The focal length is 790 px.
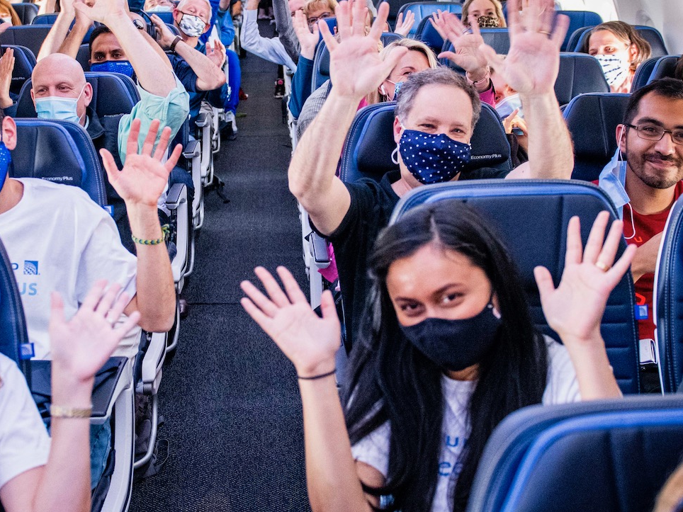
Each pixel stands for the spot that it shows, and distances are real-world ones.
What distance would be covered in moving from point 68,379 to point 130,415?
1016 mm

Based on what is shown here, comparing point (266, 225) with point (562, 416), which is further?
point (266, 225)

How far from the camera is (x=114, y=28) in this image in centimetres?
340

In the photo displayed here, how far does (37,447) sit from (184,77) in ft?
15.5

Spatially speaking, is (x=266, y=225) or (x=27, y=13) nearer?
(x=266, y=225)

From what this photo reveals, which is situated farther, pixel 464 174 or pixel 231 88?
pixel 231 88

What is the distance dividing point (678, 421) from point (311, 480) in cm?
68

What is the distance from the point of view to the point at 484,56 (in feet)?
11.3

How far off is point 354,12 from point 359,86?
0.42 m

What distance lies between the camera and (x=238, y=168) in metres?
7.77

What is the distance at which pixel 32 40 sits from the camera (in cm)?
670

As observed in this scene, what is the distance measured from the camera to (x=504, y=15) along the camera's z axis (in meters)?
7.21

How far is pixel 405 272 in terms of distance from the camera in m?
1.74

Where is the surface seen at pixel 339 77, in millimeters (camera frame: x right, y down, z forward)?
(-13, -558, 2511)

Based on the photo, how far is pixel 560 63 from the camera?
5.40m

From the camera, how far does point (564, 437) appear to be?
1234 millimetres

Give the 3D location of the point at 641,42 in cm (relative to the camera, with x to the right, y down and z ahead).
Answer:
(205, -149, 592)

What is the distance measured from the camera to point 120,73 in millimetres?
5025

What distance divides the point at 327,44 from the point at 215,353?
2.13m

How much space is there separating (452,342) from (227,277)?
12.2ft

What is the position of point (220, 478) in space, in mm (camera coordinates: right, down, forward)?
(-515, 941, 3321)

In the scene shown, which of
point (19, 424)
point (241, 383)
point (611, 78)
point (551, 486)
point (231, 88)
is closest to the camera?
point (551, 486)

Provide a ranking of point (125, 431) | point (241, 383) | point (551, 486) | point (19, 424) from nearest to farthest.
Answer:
point (551, 486) → point (19, 424) → point (125, 431) → point (241, 383)
